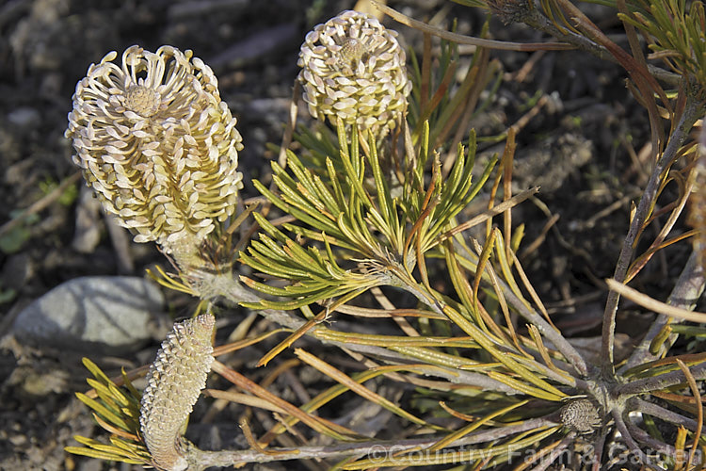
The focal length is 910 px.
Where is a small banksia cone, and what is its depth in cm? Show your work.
Pixel: (158, 144)
Endpoints: (113, 52), (200, 242)
Apparent size = √((200 - 113)² + (242 - 52)²) = 209 px
Physical size ≈ 6.6 cm
Distance = focal length × physical size / apparent size = 910 × 6.6 / 209 = 28.7 cm
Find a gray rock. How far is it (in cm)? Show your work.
Pixel: (93, 316)
Endpoints: (12, 327), (163, 306)
Apparent size = √((163 - 12)² + (327 - 306)²) = 152 px
Physical size ≈ 7.1 cm
Distance = focal length × physical size / apparent size = 910 × 7.1 / 152 = 42.5 cm
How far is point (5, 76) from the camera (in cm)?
55.6
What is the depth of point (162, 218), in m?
0.294
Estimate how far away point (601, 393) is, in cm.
31.8
